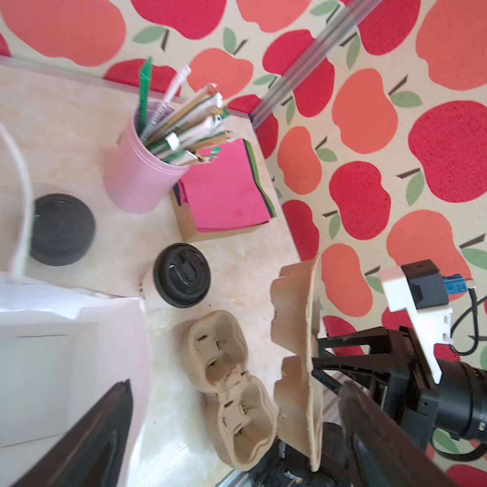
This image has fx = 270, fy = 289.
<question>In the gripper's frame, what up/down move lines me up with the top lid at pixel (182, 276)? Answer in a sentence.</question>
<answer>The gripper should go 126 millimetres down.</answer>
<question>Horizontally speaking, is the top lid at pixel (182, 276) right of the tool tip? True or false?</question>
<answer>False</answer>
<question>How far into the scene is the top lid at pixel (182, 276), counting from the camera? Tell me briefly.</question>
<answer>Somewhere near 377 millimetres.</answer>
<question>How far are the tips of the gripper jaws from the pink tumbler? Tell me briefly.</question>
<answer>Around 372 millimetres to the pink tumbler.</answer>
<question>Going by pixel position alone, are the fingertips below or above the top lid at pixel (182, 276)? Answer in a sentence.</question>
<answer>In the photo, the fingertips are below the top lid at pixel (182, 276).</answer>
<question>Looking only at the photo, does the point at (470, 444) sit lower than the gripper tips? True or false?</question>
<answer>True.</answer>
